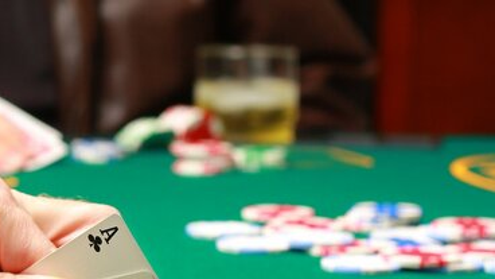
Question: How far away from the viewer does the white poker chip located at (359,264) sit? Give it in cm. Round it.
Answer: 102 cm

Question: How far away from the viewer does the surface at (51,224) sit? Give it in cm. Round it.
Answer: 89 cm

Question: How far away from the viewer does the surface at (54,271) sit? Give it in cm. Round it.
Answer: 83 cm

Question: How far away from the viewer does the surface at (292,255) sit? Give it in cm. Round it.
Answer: 108 cm

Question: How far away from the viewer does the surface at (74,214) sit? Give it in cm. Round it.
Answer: 88 cm

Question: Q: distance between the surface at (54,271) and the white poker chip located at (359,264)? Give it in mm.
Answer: 235 mm

